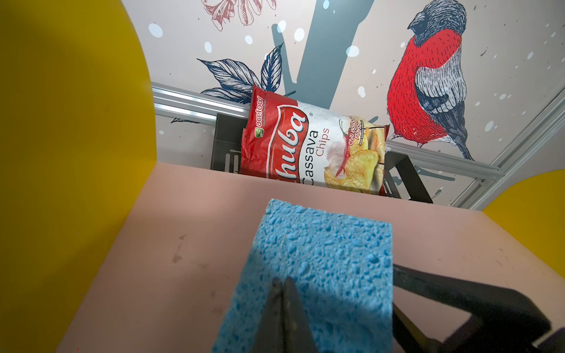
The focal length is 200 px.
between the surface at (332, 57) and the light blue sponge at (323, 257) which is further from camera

the surface at (332, 57)

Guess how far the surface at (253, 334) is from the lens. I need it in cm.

8.5 centimeters

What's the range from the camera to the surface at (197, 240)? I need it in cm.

13.7 centimeters

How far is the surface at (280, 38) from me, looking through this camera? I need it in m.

0.321 meters

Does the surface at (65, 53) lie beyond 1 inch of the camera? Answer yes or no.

yes

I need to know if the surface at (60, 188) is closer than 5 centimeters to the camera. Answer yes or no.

no

